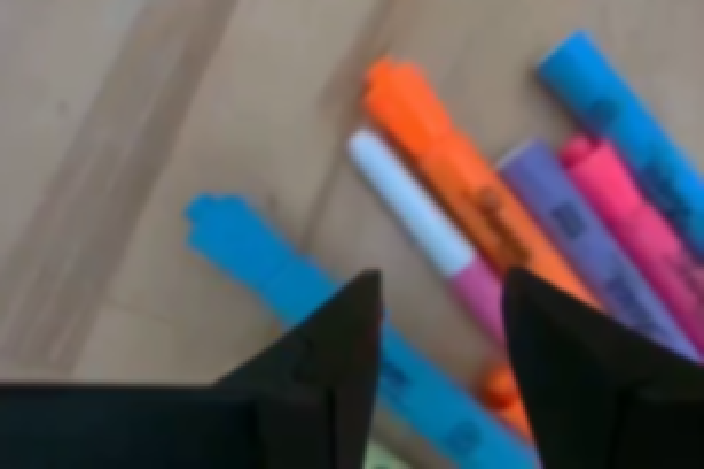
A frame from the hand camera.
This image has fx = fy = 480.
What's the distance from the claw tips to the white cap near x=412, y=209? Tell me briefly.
Close to 31 millimetres.
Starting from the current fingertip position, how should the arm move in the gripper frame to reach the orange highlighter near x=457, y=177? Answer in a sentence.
8 millimetres to the right, 15 millimetres up and 33 millimetres forward to get there.
